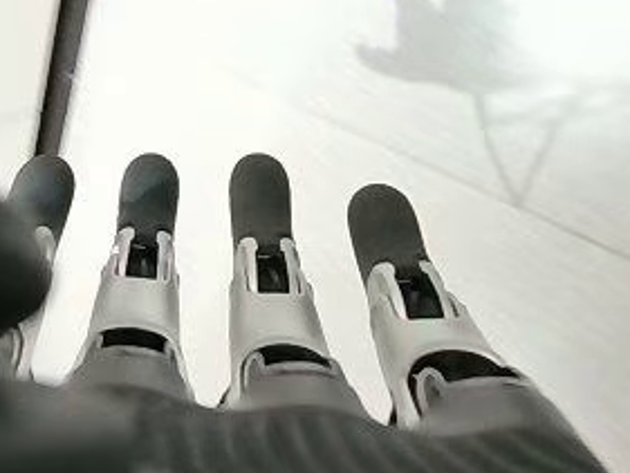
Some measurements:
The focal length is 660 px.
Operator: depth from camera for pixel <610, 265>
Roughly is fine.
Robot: 62 cm
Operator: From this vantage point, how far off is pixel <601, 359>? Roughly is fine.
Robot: 66 cm
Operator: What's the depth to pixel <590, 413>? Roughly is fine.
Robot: 69 cm
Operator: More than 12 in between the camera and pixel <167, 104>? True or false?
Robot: true
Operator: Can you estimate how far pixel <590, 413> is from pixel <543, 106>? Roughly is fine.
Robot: 29 cm
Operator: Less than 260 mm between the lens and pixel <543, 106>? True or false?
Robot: false
